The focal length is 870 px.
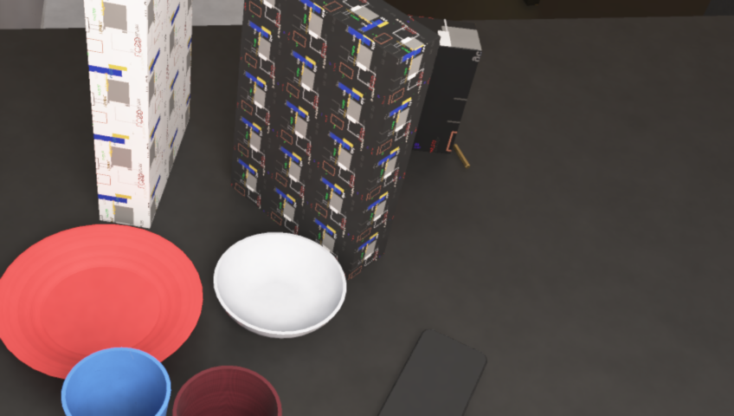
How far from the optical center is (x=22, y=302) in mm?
831

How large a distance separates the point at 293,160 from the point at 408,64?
0.658 feet

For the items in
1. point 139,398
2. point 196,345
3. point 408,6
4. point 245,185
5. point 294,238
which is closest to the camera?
point 139,398

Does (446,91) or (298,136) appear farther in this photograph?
(446,91)

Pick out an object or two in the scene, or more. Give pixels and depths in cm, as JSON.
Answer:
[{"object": "box", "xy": [330, 118], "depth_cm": 83.1}, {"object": "plate", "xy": [97, 296], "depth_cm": 86.0}, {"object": "bowl", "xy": [280, 284], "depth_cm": 91.0}]

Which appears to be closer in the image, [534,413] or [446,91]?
[534,413]

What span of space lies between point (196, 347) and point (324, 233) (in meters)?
0.181

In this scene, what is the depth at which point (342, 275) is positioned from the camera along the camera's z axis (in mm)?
888

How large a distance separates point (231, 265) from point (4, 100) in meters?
0.387

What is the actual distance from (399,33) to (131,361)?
360mm

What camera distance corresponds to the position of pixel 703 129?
1.247 meters

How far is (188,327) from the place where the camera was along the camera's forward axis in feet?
2.726

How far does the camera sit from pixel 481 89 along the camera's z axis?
4.028ft

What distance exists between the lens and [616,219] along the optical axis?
1.077m

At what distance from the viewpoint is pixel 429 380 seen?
849mm

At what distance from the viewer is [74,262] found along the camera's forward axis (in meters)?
0.881

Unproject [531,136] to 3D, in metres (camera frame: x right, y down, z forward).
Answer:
(0.222, -0.096, 1.169)

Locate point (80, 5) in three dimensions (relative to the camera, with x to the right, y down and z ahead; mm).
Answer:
(-565, -399, 1712)
